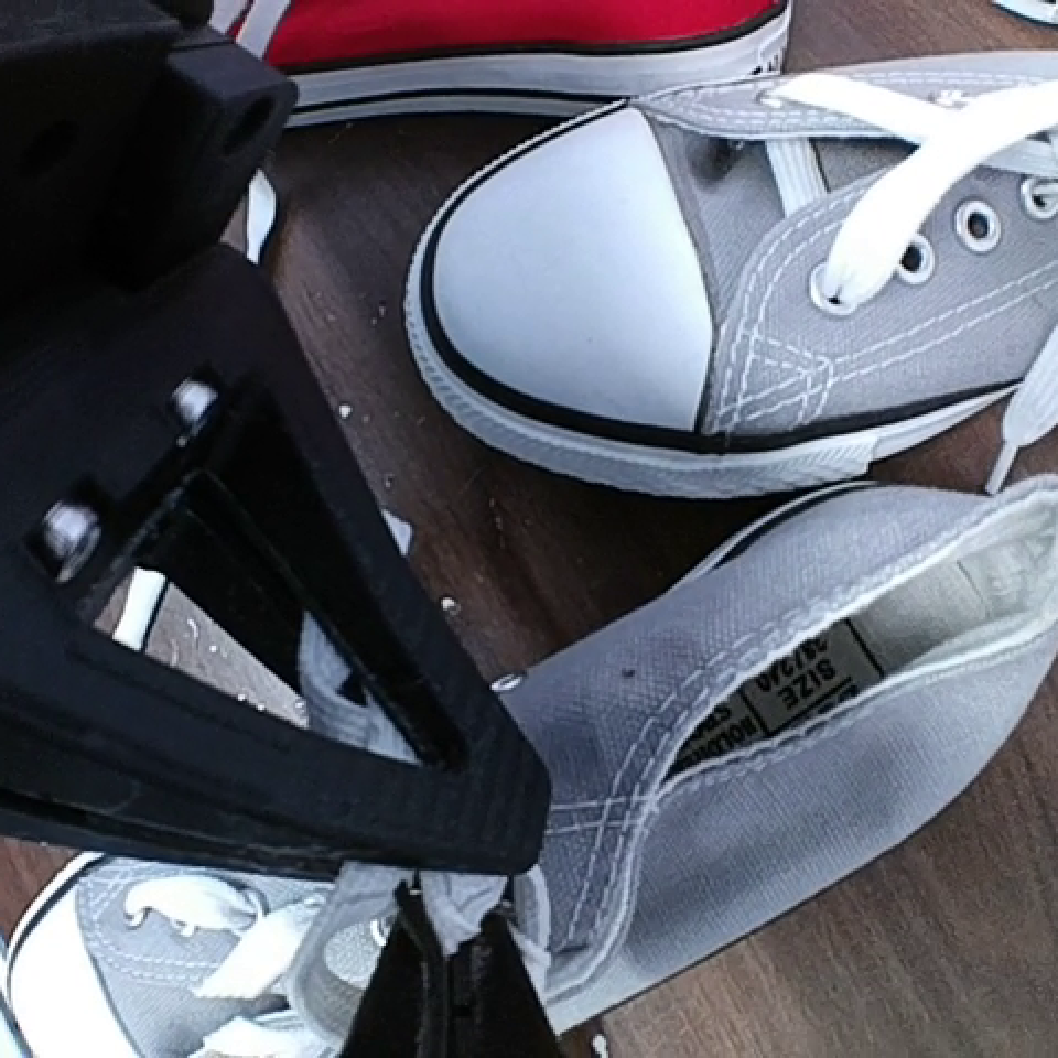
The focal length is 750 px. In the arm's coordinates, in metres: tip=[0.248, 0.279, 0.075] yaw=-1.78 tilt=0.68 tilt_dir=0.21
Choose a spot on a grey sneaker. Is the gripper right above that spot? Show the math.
Grey sneaker: at (719, 287)
Going straight down, the gripper lands at: (544, 831)
Gap right in the picture ~ 0.043 m
Gap up in the picture ~ 0.096 m
Picture right, in the arm's axes = (cos(yaw), sin(yaw)) = (cos(-1.78), sin(-1.78)) = (-0.208, -0.978)
Picture up, in the arm's axes = (-sin(yaw), cos(yaw)) = (0.978, -0.208)
Move = gap right * picture right + gap up * picture up = 0.043 * (-0.208, -0.978) + 0.096 * (0.978, -0.208) = (0.085, -0.062) m
Goal = tip + move = (0.248, 0.279) + (0.085, -0.062) = (0.333, 0.217) m
Length of the move = sqrt(0.085**2 + (-0.062)**2) = 0.105 m
Lined up (within 0.02 m)? 0.105 >= 0.02, so no
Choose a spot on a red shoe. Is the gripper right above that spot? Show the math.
Red shoe: at (362, 56)
Going straight down, the gripper lands at: (544, 831)
Gap right in the picture ~ -0.028 m
Gap up in the picture ~ 0.185 m
Picture right, in the arm's axes = (cos(yaw), sin(yaw)) = (cos(-1.78), sin(-1.78)) = (-0.208, -0.978)
Picture up, in the arm's axes = (-sin(yaw), cos(yaw)) = (0.978, -0.208)
Move = gap right * picture right + gap up * picture up = -0.028 * (-0.208, -0.978) + 0.185 * (0.978, -0.208) = (0.187, -0.011) m
Goal = tip + move = (0.248, 0.279) + (0.187, -0.011) = (0.435, 0.268) m
Length of the move = sqrt(0.187**2 + (-0.011)**2) = 0.187 m
Lined up (within 0.02 m)? 0.187 >= 0.02, so no
